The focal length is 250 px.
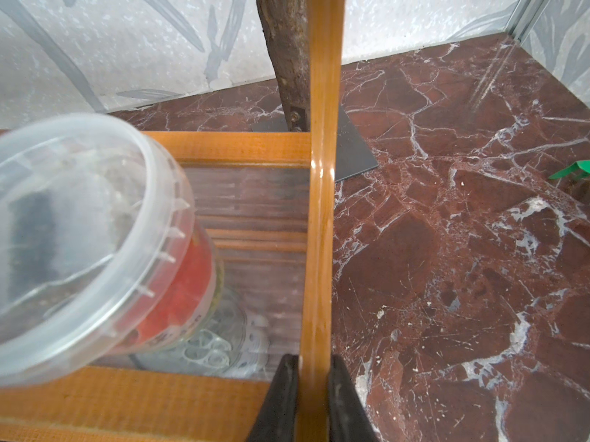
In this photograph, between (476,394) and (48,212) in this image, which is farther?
(476,394)

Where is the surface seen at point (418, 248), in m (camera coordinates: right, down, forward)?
(0.142, 0.029, 0.277)

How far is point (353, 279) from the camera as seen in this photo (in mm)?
268

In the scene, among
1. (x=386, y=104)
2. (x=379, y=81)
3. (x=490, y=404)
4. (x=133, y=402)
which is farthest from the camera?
(x=379, y=81)

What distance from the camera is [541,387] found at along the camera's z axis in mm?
208

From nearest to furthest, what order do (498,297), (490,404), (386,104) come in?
(490,404), (498,297), (386,104)

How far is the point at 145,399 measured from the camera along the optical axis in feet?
0.33

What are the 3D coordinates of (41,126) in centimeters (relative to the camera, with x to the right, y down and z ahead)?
(-7.9, -2.7, 8.3)

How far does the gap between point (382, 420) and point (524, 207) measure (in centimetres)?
28.2

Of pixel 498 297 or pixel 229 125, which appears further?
pixel 229 125

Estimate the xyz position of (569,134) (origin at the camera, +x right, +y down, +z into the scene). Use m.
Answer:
(0.391, -0.115, 0.330)

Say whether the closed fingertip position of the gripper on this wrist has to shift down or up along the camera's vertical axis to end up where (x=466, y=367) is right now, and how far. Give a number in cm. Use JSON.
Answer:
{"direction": "down", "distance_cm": 7.6}

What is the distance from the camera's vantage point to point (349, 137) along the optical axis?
0.36m

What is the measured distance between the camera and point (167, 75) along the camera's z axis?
44.7 centimetres

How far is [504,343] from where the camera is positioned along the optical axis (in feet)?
0.74

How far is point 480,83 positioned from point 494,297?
1.107 ft

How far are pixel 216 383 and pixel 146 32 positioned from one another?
480mm

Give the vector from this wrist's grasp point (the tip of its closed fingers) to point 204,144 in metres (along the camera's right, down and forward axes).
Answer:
(-0.068, -0.100, 0.081)

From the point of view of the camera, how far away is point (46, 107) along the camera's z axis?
0.45 metres

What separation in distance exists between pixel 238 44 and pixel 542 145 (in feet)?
1.60

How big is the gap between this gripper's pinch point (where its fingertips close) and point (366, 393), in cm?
16.7

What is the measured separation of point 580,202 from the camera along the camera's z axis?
28.3cm

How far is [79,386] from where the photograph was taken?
0.11 meters

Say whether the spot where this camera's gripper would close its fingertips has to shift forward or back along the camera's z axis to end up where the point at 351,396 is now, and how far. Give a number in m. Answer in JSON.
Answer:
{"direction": "back", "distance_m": 0.026}

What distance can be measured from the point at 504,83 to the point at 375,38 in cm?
23.3

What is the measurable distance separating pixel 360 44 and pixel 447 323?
0.47 metres

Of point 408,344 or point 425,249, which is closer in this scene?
point 408,344
